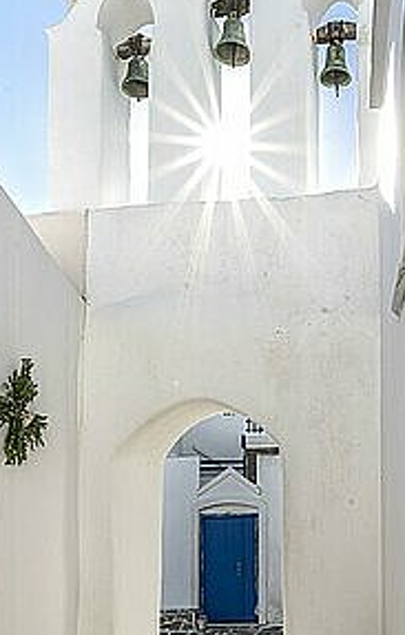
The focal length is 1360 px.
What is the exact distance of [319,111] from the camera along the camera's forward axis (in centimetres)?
1061

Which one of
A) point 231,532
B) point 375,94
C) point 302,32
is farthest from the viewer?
point 231,532

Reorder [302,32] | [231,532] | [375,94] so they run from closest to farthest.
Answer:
[375,94]
[302,32]
[231,532]

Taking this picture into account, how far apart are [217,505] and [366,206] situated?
13245 millimetres

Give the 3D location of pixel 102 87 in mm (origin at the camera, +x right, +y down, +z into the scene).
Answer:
(-768, -1767, 10558)

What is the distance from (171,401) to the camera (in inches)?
381

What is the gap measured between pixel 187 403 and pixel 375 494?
152cm

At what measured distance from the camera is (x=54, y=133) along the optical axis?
35.1 feet

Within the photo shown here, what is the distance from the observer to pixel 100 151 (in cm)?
1056

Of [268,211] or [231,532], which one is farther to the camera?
[231,532]

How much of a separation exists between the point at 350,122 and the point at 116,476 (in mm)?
3303

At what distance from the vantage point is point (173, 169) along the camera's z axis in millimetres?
10280

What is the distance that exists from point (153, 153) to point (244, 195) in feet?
2.65

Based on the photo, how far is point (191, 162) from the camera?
10249 mm

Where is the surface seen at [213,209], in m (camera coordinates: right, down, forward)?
(0.08, -0.78, 9.91)

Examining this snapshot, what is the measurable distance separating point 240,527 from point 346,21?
13179 millimetres

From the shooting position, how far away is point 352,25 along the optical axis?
9.89m

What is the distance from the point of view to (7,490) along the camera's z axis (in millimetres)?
8142

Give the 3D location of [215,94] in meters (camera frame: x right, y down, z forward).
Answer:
(0.10, -1.65, 10.20)

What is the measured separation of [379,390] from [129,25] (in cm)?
381

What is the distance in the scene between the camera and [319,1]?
1037cm

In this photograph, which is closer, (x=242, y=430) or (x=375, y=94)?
(x=375, y=94)

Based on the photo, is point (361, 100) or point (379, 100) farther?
point (361, 100)
